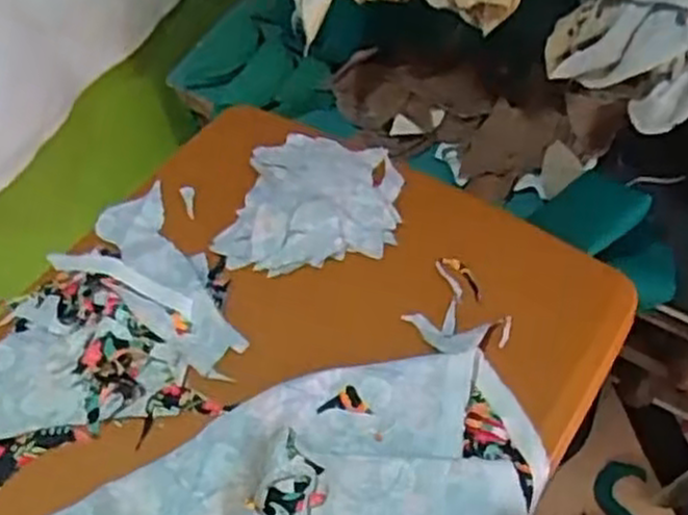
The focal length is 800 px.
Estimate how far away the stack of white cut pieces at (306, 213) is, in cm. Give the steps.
Edge pixels: (213, 240), (396, 239)
Real size: about 17.1 cm
Size in the image = sqrt((396 - 213)^2 + (240 - 239)^2) = 183 px
Depth = focal length * real size / size in the image = 800 * 17.1 / 183 = 74.8 cm
